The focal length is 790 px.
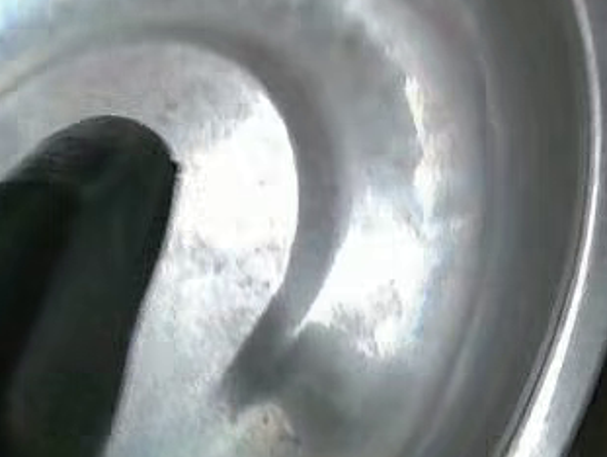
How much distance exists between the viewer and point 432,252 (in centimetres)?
11.7

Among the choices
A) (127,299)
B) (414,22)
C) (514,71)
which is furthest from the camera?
(414,22)

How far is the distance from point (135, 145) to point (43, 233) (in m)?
0.03

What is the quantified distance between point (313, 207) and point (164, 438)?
0.04 meters

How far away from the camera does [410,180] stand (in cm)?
12.4

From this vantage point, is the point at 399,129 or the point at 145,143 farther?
the point at 399,129

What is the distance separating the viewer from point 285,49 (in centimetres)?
14.8

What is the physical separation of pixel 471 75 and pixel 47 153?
66mm

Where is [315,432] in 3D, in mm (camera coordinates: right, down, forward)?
(2, 29, 113)

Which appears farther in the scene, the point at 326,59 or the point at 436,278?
the point at 326,59

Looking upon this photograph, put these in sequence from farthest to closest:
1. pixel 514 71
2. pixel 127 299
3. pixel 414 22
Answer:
pixel 414 22 → pixel 514 71 → pixel 127 299

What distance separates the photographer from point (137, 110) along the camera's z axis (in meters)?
0.16

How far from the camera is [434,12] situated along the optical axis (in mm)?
128

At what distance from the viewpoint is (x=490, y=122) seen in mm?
116

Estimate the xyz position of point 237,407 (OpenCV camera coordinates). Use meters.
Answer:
(-0.010, 0.026, 0.120)

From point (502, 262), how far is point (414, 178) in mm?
24

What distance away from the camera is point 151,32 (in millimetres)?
165

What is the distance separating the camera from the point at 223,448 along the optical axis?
0.12 metres

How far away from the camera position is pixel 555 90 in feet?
0.32

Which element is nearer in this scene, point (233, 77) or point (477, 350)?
point (477, 350)

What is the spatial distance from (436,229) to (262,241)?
2.9cm

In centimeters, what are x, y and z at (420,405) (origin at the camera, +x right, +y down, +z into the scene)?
(1.6, 2.4, 10.7)
